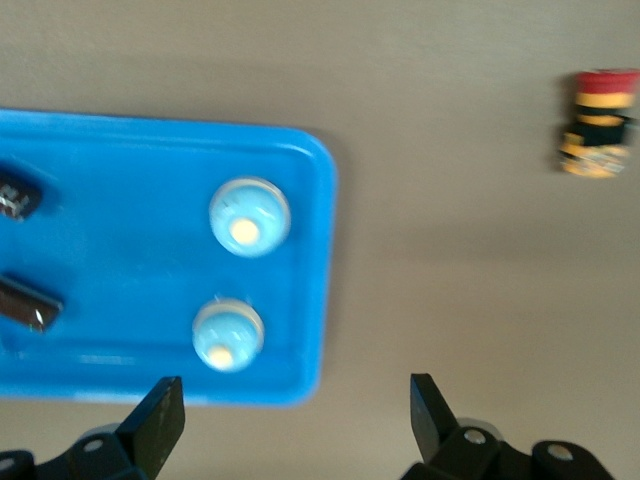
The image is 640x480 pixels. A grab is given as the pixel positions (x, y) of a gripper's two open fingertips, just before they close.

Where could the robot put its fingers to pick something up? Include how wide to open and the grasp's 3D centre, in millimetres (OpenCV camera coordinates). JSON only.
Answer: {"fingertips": [[184, 318], [272, 342]], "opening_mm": 84, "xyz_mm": [-87, 83, 359]}

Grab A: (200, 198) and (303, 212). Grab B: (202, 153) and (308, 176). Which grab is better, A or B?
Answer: A

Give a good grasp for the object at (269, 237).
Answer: [[203, 191], [298, 232]]

